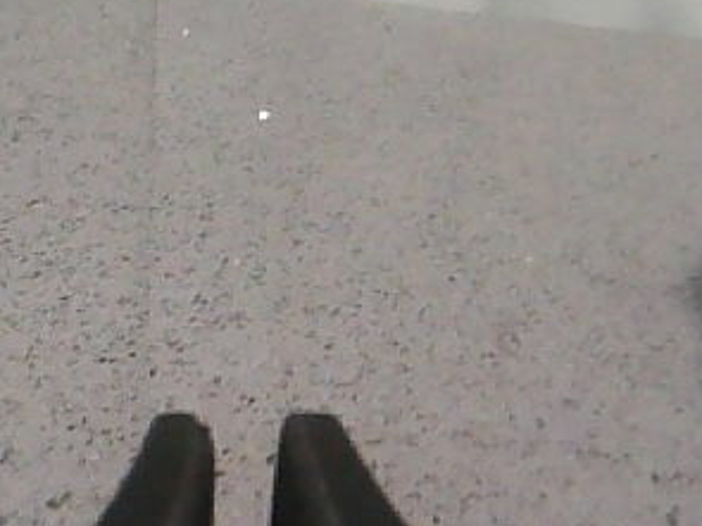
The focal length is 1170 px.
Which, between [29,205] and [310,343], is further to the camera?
[29,205]

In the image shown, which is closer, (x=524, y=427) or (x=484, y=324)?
(x=524, y=427)

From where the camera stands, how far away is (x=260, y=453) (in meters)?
0.266

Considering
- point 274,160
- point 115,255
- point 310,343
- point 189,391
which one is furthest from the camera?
point 274,160

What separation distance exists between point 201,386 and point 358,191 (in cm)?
13.3

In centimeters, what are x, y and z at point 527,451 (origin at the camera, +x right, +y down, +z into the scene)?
(4.0, 4.3, 28.2)

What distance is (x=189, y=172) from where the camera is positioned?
15.69 inches

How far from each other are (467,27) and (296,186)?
234 mm

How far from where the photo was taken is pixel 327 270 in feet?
1.137

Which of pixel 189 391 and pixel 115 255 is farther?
pixel 115 255

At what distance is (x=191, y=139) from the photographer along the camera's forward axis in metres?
0.424

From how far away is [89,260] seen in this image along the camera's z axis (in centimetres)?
33.4

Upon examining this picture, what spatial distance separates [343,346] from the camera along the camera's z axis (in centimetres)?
31.1

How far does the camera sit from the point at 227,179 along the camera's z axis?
0.396m

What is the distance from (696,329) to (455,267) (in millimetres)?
69

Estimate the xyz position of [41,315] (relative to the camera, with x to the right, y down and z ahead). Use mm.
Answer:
(-81, 14, 306)

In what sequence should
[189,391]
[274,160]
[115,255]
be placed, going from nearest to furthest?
[189,391]
[115,255]
[274,160]

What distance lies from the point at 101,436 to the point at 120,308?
0.056 m

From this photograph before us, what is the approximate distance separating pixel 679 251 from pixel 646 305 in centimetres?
4.5

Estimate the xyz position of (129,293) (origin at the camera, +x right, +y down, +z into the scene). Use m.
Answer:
(-0.061, 0.009, 0.321)

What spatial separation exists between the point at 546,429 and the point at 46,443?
0.386ft

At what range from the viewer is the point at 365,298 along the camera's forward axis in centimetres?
33.5

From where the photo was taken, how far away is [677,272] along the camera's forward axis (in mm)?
375
